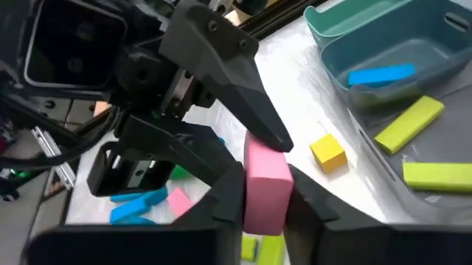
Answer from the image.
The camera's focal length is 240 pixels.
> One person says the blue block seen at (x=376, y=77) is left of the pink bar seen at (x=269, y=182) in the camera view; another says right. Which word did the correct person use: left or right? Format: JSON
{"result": "right"}
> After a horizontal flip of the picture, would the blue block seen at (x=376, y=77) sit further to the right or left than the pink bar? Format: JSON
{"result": "left"}
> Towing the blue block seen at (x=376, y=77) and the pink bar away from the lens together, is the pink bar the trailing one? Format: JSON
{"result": "yes"}
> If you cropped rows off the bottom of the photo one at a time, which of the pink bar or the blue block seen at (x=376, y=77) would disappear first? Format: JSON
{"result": "the pink bar"}
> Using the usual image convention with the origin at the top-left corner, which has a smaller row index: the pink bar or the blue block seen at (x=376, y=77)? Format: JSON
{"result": "the blue block"}
